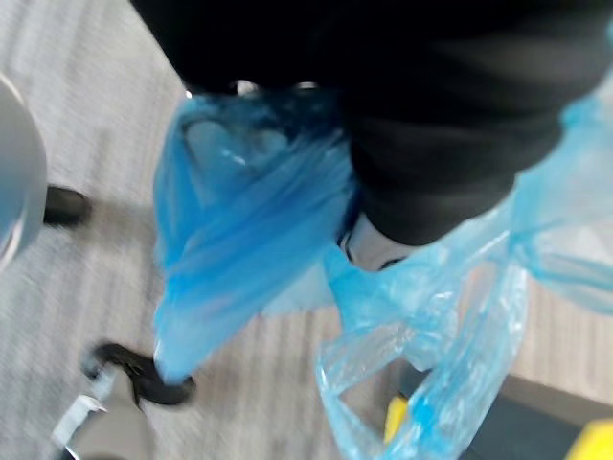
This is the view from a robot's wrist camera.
As far as I can tell, the spot at <280, 245> is 9.1cm from the camera.
Taking depth into account, the spot at <143, 58> and the blue bag at pixel <250, 241> are 67.1cm apart.
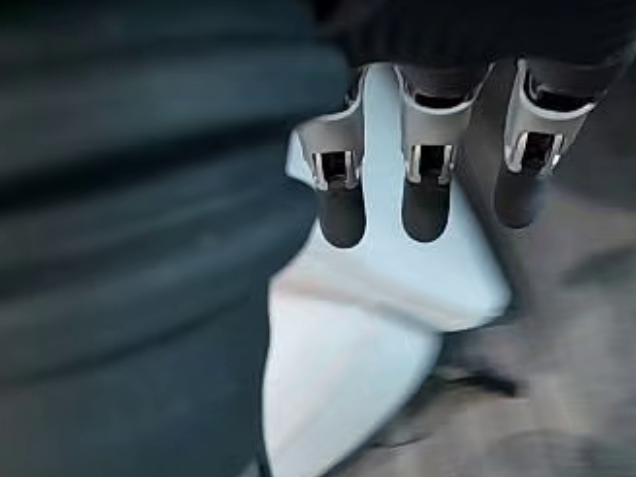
As far as I can tell, the spot at <381, 351> is 49.8cm from the camera.
Taking depth into account, the spot at <313, 305> and the spot at <381, 351> are 8.7cm apart.
